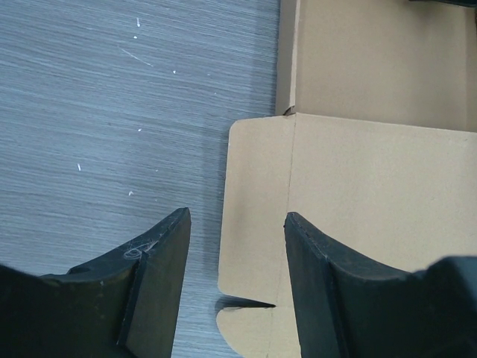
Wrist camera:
fingertip-to-cardboard seen at <390, 189> lateral offset:
right 145 millimeters
gripper advance to level with the cardboard seen at <390, 189>:
87 millimeters
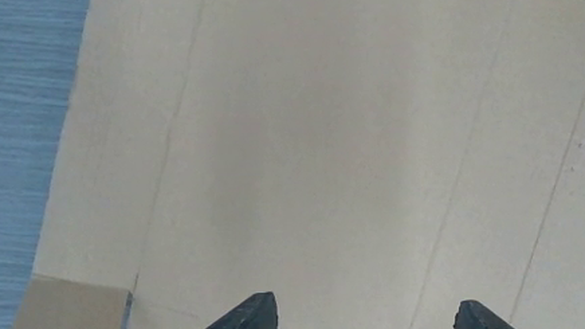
fingertip-to-cardboard seen at <328, 116> lateral offset:
left 24 millimeters
gripper advance to level with the cardboard seen at <328, 116>:
188 millimeters
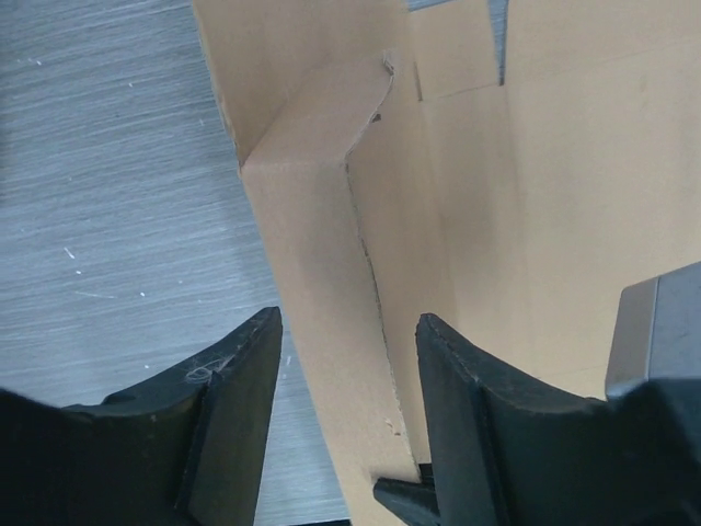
fingertip-to-box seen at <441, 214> lateral offset:
right 76 millimeters
gripper advance to level with the box:
172 millimeters
